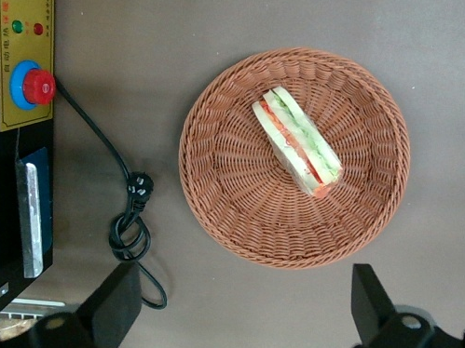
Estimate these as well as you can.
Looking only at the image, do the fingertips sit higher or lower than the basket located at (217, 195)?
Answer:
Lower
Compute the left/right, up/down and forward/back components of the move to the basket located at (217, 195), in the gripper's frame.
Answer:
Left: 67 millimetres / down: 63 millimetres / forward: 338 millimetres
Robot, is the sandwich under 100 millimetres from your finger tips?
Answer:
No
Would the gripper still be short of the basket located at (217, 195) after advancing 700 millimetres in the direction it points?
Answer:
No
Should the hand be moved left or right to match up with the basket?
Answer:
Left
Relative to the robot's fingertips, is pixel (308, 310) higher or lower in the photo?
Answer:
Lower
